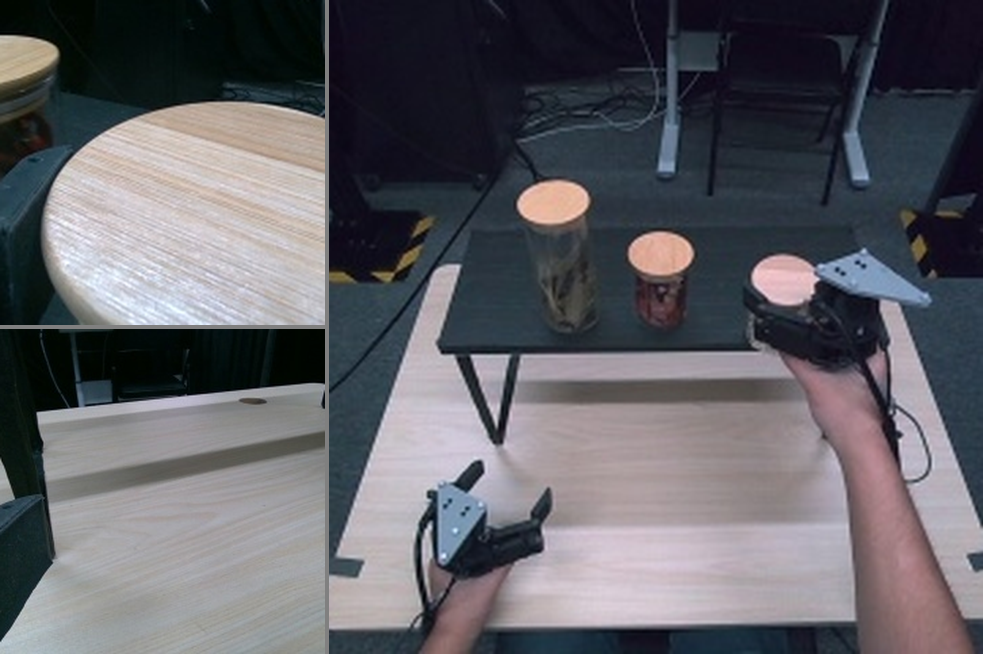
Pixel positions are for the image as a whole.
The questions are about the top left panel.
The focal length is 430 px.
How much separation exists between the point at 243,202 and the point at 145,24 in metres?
1.725

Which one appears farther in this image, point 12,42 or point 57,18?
point 57,18

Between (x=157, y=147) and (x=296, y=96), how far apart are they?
2357 mm

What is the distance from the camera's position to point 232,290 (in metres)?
0.052

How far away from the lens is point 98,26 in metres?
1.786

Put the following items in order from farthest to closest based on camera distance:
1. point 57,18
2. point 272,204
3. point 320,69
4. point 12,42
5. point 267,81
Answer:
point 267,81, point 320,69, point 57,18, point 12,42, point 272,204

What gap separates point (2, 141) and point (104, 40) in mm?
1739

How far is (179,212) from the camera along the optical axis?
0.063 metres

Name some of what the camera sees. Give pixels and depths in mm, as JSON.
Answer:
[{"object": "lid", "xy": [238, 224], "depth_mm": 61}]

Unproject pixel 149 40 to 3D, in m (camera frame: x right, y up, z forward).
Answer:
(-0.050, 0.501, 1.720)

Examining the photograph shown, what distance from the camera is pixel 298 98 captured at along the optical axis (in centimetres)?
227.7

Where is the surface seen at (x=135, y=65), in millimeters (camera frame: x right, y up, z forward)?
(-111, 415, 1805)

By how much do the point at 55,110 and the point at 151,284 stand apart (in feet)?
0.449

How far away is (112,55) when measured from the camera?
182.8cm

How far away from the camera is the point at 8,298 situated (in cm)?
6.8

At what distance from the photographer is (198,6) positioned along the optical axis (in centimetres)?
164.2

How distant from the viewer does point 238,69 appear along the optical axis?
2356mm
